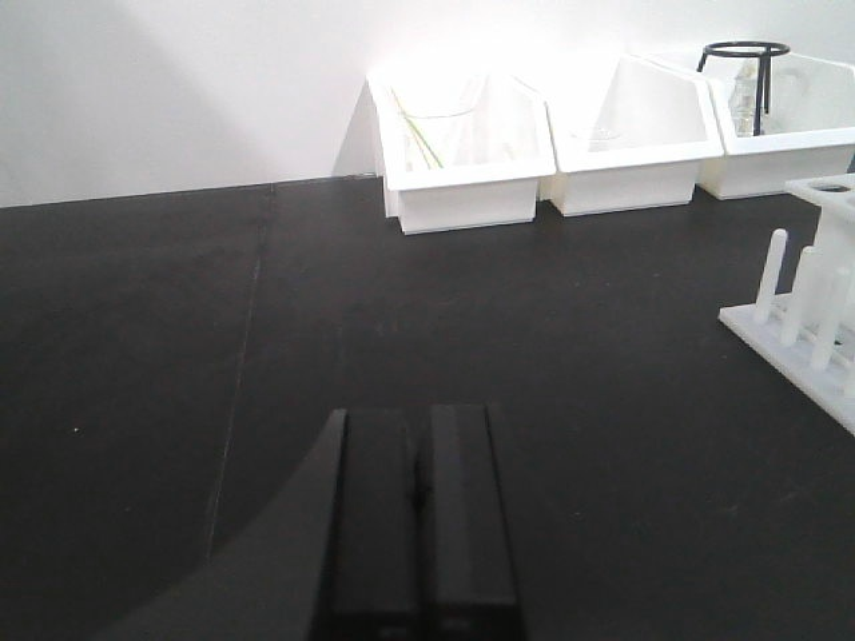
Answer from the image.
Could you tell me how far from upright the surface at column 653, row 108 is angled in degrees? 7
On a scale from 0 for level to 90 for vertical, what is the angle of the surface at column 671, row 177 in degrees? 76
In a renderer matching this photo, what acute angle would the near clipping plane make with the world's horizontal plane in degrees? 59
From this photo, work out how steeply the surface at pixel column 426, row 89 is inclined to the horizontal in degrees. 85
